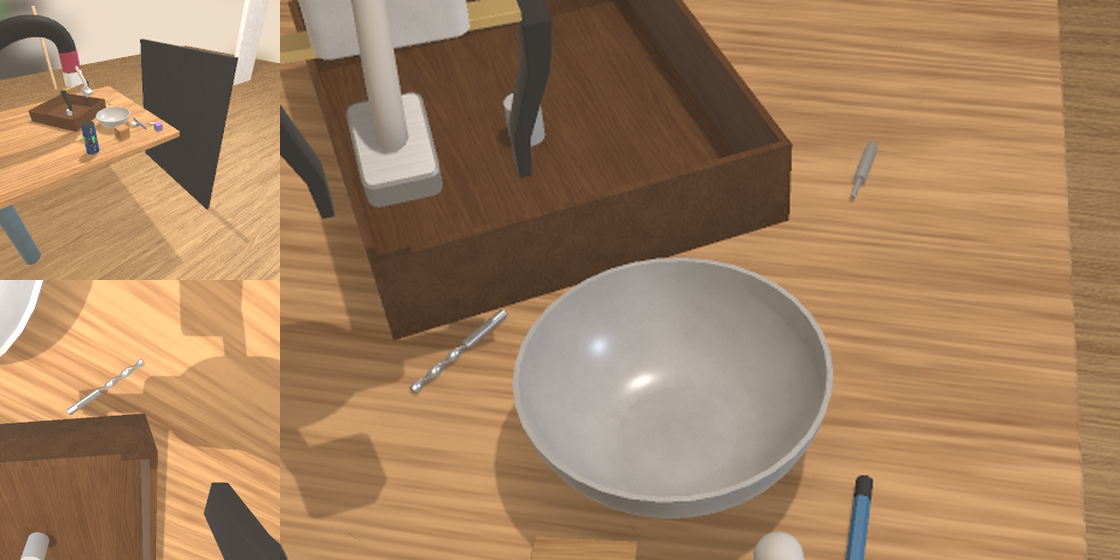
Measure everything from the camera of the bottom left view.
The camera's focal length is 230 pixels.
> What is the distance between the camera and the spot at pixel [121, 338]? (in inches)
About 7.2 in from the camera.
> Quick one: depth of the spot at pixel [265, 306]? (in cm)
Somewhere near 18.8 cm.
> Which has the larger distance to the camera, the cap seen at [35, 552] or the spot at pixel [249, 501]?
The spot at pixel [249, 501], it's more distant.
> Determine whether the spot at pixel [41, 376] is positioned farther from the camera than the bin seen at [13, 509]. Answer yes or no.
no
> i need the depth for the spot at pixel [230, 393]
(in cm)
I'd say 21.4 cm.
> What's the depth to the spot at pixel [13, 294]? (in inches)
It's about 5.8 in away.
